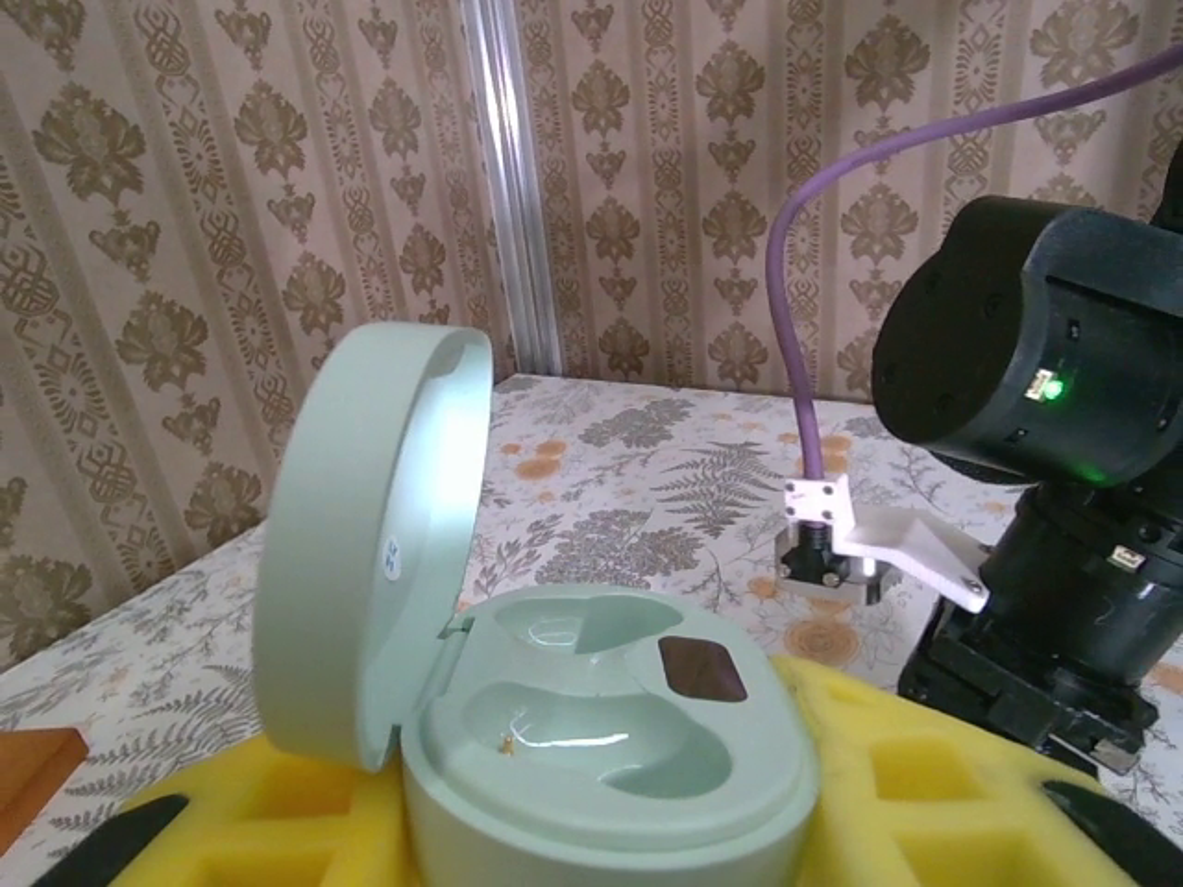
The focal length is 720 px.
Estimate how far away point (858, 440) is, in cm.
61.3
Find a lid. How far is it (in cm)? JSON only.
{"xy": [372, 518], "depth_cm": 6.0}
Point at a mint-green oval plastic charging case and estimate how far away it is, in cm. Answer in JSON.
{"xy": [594, 734], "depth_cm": 7.4}
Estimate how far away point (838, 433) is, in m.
0.633
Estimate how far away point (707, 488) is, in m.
0.566
